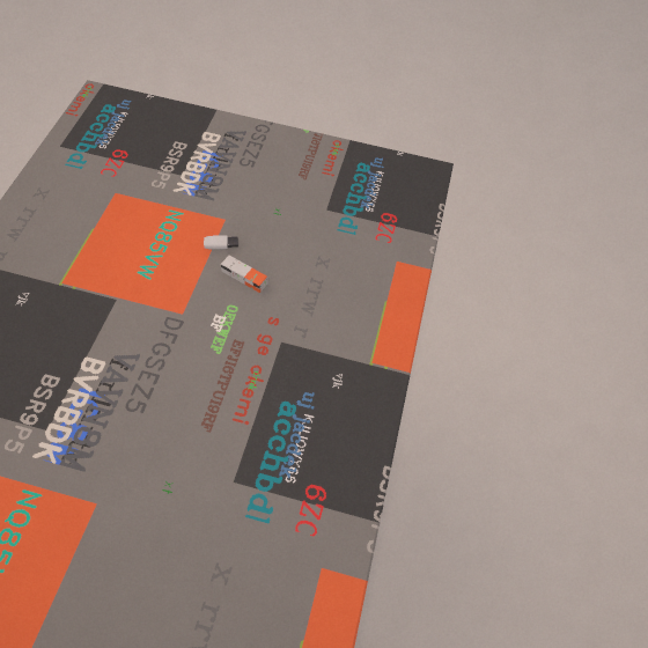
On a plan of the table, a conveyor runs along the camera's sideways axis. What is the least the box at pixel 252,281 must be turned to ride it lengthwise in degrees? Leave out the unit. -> 32
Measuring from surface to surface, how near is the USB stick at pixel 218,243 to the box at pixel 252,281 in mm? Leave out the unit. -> 18
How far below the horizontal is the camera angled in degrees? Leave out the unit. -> 59
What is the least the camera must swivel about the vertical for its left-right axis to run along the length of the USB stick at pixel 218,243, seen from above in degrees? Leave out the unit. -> 5
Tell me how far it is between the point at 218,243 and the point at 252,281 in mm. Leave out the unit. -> 70
